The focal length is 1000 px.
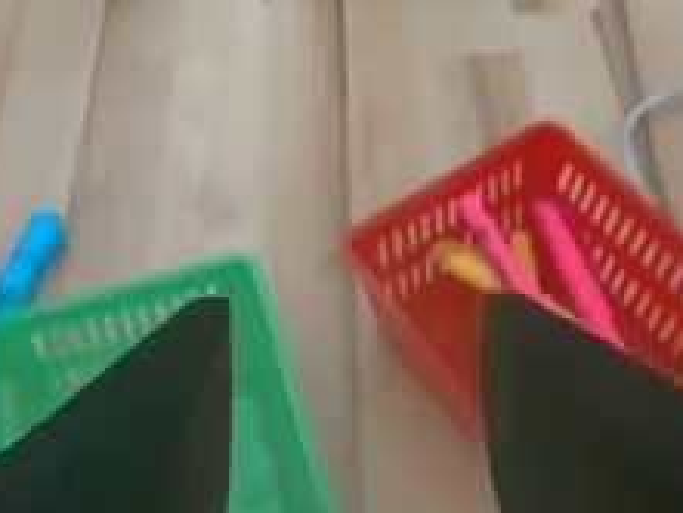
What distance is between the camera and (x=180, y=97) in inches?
20.70

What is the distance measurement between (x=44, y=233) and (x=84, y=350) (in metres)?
0.08

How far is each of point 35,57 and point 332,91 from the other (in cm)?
17.1

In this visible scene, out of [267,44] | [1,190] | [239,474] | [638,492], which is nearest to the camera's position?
[638,492]

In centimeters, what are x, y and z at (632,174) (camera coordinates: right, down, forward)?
(13.6, -4.0, 48.2)

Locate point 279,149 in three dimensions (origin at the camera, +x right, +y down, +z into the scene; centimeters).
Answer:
(-3.2, -5.4, 50.2)

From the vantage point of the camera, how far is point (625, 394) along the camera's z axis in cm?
8.2

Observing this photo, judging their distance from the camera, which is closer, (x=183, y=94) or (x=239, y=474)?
(x=239, y=474)

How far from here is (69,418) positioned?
0.07 m

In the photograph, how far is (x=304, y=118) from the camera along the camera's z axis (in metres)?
0.51

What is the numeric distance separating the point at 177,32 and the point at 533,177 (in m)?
0.23

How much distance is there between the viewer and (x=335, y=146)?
0.50m

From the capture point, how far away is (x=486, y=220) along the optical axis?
16.54 inches

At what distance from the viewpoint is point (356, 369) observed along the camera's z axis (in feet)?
1.42

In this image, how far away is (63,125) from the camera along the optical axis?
517 millimetres

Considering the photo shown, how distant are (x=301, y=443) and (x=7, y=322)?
12.5cm

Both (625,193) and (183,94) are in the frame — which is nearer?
(625,193)

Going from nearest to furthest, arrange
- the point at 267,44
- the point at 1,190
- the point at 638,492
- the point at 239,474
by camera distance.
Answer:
the point at 638,492 < the point at 239,474 < the point at 1,190 < the point at 267,44

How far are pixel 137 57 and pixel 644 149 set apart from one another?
271mm

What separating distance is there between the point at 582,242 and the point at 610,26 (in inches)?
6.52

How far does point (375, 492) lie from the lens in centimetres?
40.2

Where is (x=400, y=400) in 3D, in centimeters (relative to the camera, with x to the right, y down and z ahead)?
(2.3, 5.9, 42.4)

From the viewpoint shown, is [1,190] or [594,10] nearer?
[1,190]
